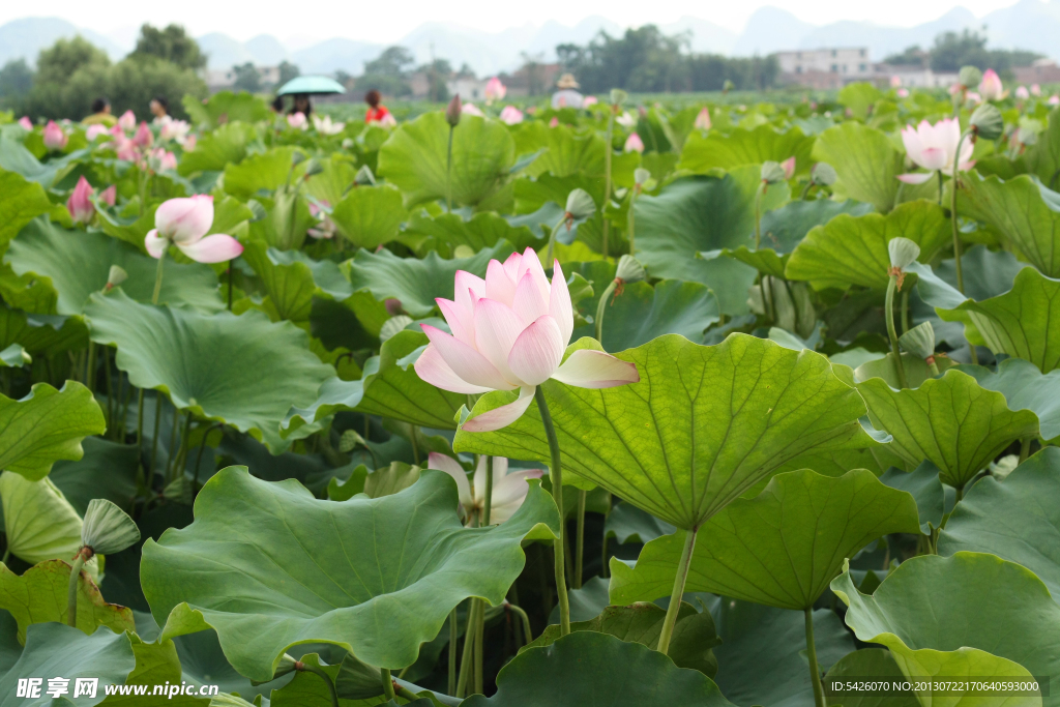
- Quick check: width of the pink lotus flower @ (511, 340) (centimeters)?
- 21.8cm
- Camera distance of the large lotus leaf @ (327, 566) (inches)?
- 52.0in
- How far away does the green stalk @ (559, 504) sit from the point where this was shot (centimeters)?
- 128.0cm
